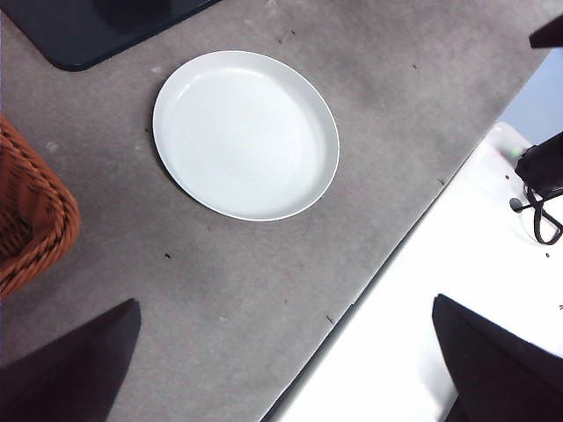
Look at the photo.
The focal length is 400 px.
To aim directly at the tray near x=79, y=31, the end effector must shift, in its own camera frame, up.
The lateral offset of the tray near x=79, y=31 from the gripper fingertips is 7.9 inches to the left.
In the photo, the basket near x=31, y=216 is found to the left of the gripper.
The tray near x=79, y=31 lies ahead of the gripper tips, along the gripper axis, by 12.4 inches.
